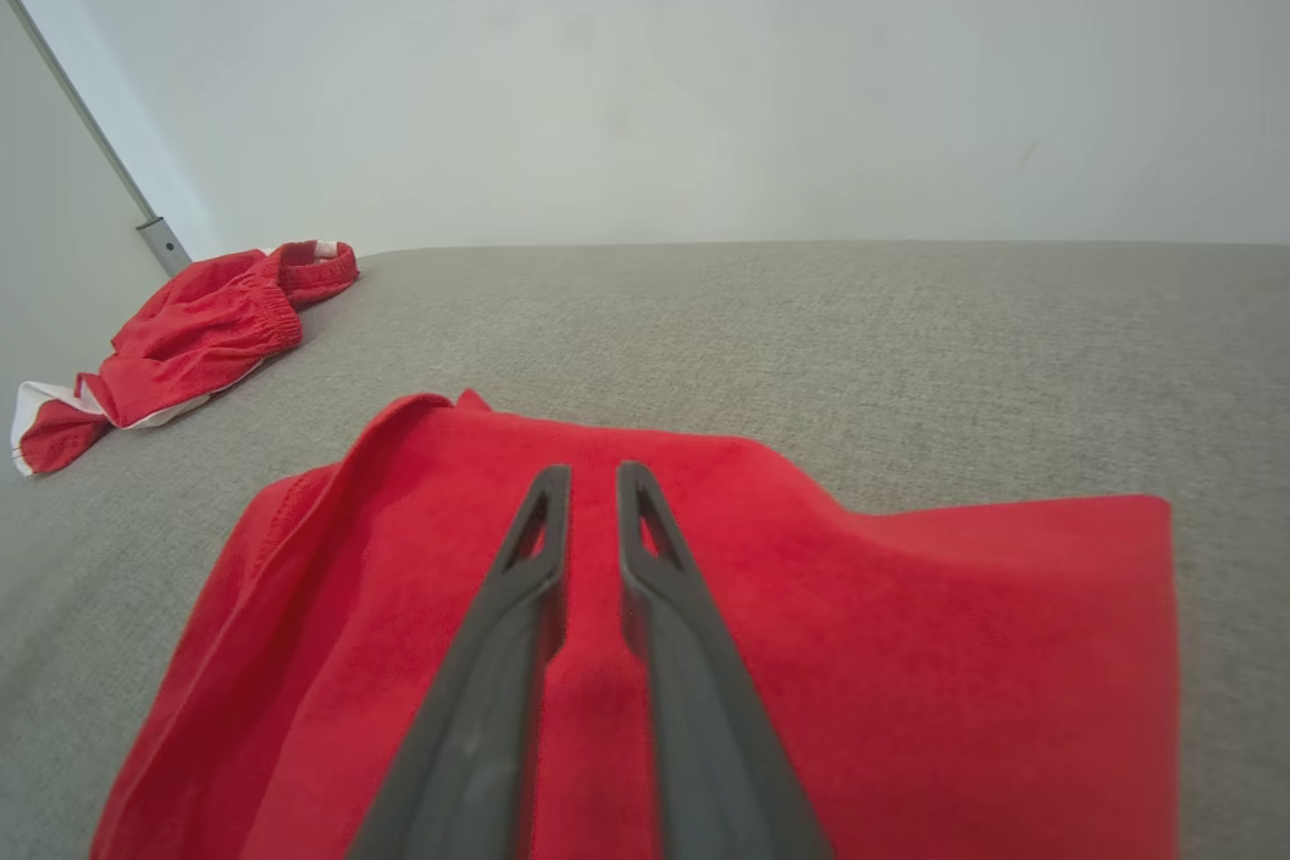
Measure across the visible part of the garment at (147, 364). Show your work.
Actual size ≈ 24.9 cm
Edges: (13, 449), (340, 243)
Apparent size = √((340 - 13)² + (449 - 243)²) = 386 px
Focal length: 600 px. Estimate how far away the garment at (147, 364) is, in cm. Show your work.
Depth = focal length × actual size / apparent size = 600 × 24.9 / 386 = 38.7 cm
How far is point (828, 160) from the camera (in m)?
0.46
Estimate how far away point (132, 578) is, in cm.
24.1
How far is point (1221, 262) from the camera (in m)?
0.24
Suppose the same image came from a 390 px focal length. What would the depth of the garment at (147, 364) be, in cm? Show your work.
Depth = focal length × actual size / apparent size = 390 × 24.9 / 386 = 25.2 cm
